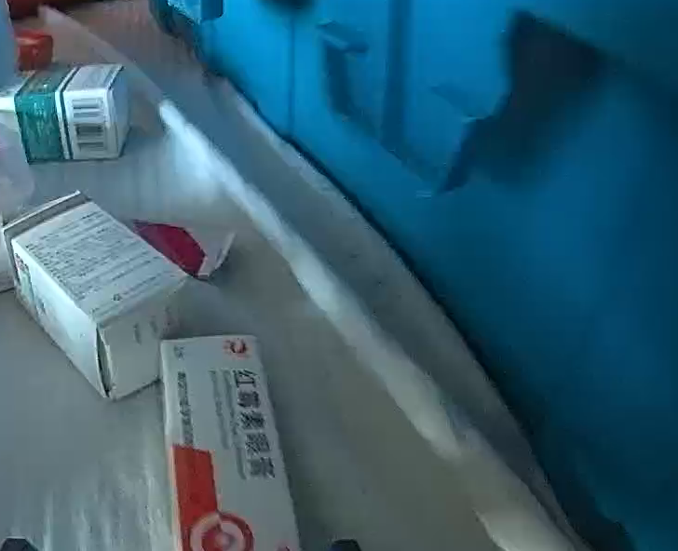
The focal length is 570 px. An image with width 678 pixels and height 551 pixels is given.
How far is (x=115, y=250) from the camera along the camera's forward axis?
14.0 centimetres

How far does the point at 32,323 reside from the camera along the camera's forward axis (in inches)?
5.70

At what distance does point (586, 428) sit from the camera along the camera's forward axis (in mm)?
121

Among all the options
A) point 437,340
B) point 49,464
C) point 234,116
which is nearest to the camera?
point 49,464

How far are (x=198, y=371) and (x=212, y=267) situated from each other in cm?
4.3

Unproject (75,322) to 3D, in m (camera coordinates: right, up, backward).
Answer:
(-0.060, -0.010, -0.125)

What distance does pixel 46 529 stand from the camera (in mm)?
104

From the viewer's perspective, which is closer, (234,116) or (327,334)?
(327,334)

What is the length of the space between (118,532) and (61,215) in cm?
9.0

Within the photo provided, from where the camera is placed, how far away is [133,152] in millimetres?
227

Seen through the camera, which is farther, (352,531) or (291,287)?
(291,287)

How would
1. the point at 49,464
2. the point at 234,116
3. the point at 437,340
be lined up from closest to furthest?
the point at 49,464, the point at 437,340, the point at 234,116

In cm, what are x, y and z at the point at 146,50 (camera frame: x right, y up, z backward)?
(-10.4, 13.8, -31.8)

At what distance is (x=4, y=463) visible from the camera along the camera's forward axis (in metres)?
0.11

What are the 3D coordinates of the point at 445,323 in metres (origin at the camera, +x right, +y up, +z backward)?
(0.031, -0.013, -0.166)

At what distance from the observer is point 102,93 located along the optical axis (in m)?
0.21

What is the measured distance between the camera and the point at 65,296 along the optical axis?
126 mm

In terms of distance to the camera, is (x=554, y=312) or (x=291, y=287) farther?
(x=291, y=287)

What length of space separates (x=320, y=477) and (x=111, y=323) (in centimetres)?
5.8

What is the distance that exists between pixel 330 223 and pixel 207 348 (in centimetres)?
7.7

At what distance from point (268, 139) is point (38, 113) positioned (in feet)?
0.31

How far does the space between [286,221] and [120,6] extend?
32.3 cm

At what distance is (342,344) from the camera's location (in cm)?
15.6
